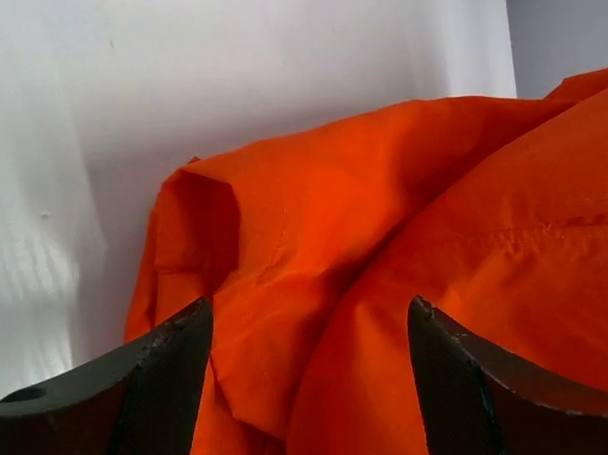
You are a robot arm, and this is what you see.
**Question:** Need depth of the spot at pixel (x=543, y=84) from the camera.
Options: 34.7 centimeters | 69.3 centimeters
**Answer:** 69.3 centimeters

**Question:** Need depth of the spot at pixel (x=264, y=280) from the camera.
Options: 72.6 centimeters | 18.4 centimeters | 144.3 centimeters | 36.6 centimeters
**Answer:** 18.4 centimeters

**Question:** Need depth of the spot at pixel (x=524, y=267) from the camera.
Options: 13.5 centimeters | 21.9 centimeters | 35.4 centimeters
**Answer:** 21.9 centimeters

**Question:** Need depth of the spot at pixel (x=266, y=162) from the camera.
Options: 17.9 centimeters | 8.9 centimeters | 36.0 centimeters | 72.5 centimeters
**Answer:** 17.9 centimeters

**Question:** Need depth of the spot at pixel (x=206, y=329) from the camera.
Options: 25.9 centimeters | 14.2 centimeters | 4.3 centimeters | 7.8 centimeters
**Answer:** 14.2 centimeters

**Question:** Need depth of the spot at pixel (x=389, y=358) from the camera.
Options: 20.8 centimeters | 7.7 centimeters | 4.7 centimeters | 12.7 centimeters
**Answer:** 20.8 centimeters

